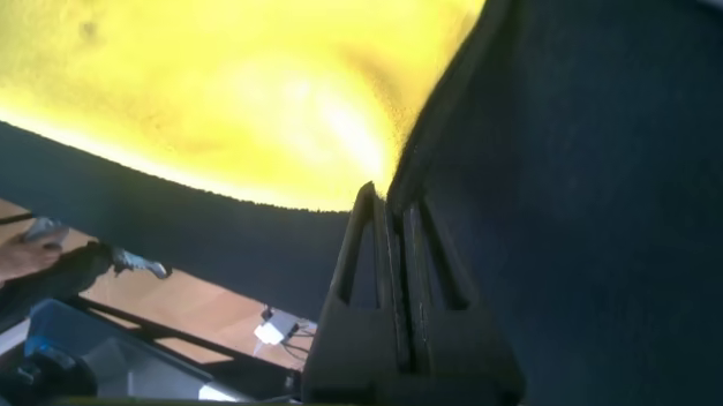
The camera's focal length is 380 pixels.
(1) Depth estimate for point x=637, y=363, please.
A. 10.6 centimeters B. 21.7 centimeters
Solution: B
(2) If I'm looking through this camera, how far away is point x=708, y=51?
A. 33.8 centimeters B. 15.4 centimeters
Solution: B
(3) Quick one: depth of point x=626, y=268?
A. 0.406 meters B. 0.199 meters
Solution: B
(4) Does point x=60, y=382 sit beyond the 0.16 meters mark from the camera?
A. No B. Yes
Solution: B
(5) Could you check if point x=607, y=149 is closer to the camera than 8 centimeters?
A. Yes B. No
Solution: B
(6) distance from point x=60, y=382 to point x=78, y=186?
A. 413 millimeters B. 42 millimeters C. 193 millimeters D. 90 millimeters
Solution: C
